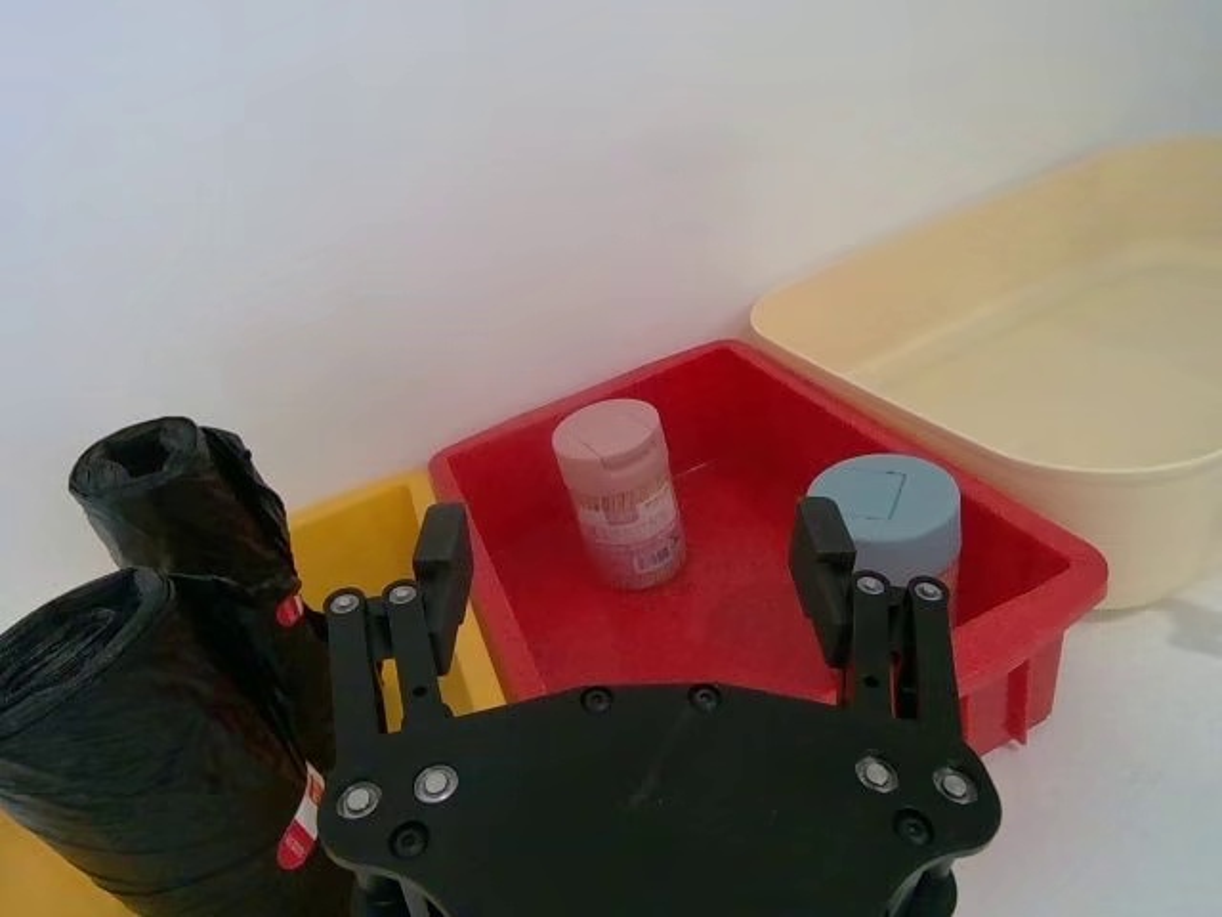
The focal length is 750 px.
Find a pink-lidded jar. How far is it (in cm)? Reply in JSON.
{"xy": [613, 457], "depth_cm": 33.1}
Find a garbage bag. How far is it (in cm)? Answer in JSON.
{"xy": [149, 755], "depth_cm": 15.5}
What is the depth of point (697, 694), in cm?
11.8
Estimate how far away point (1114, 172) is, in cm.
53.3
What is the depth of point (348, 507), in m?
0.38
